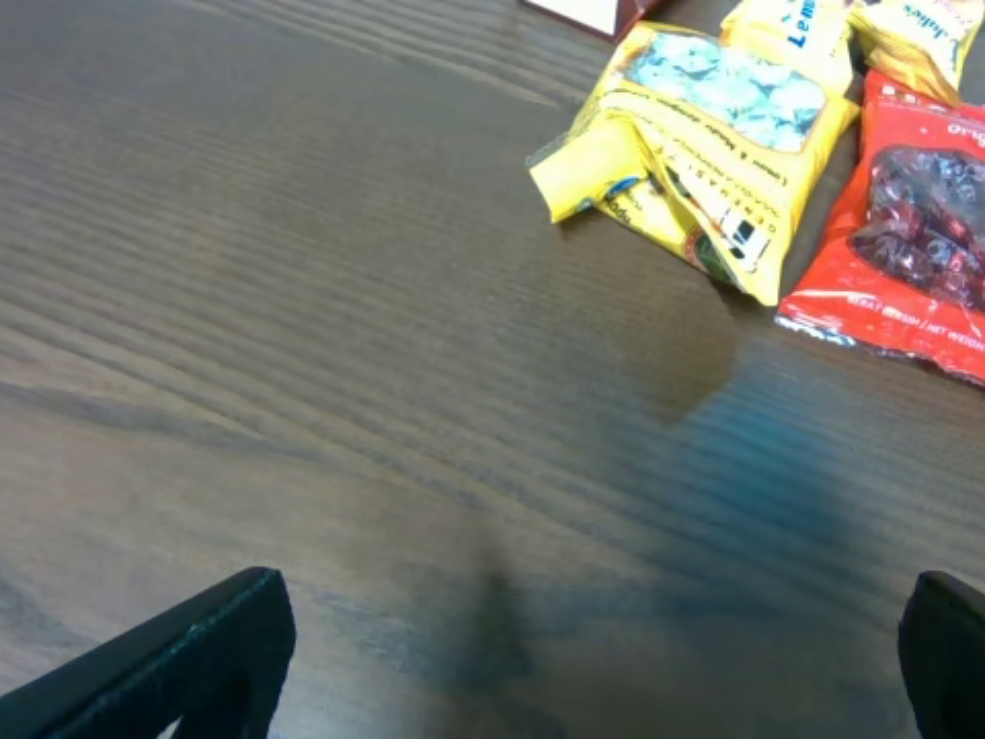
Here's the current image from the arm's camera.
the yellow packet at <918, 33> left-right relation to gripper: Right
the red packet at <949, 280> horizontal side vs hand: Right
Wrist camera up/down from the tool axis toward the yellow packet at <918, 33>: Up
